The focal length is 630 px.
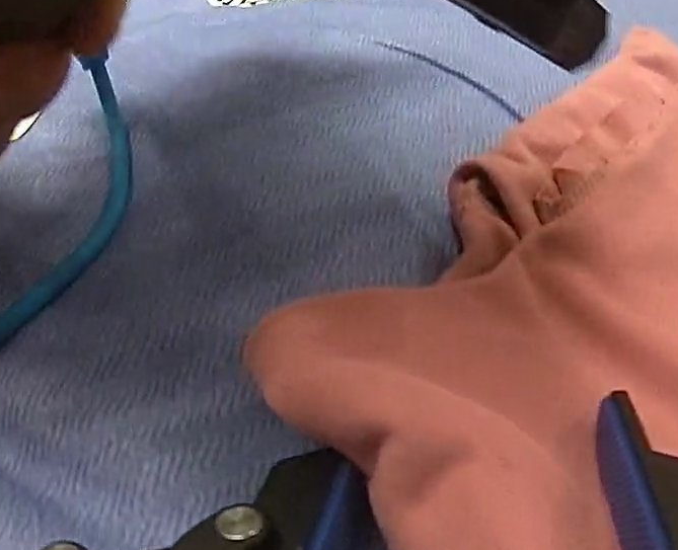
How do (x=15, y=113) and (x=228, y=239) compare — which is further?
(x=228, y=239)

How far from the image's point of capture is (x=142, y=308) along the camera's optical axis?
0.441 feet

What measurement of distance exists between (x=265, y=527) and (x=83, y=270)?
85mm

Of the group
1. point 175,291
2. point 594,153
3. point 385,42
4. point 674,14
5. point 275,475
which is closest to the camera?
point 275,475

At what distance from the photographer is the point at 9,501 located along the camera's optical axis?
10.2 cm

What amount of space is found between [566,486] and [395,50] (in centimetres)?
16.9

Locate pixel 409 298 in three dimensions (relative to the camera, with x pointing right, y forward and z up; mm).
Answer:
(14, 126, -5)

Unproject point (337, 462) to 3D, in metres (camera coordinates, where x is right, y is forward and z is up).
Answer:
(-0.001, 0.100, -0.031)

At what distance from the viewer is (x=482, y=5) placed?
0.250 feet

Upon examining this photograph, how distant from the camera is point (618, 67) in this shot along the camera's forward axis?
0.203 metres

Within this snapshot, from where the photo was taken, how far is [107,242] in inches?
5.77

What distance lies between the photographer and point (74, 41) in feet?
0.343

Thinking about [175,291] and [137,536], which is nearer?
[137,536]

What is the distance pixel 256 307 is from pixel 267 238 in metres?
0.021

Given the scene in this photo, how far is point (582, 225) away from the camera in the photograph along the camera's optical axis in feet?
0.492

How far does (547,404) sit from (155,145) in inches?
4.96

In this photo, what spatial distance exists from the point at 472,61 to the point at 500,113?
33 millimetres

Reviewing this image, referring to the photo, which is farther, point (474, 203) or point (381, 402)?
point (474, 203)

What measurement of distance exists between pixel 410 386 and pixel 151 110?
0.127 m

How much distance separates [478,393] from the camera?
0.114 m

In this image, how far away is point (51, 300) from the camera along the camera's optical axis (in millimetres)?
133

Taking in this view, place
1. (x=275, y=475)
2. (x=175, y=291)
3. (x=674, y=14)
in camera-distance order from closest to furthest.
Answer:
1. (x=275, y=475)
2. (x=175, y=291)
3. (x=674, y=14)

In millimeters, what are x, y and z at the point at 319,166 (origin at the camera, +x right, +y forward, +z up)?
(-6, 171, 30)
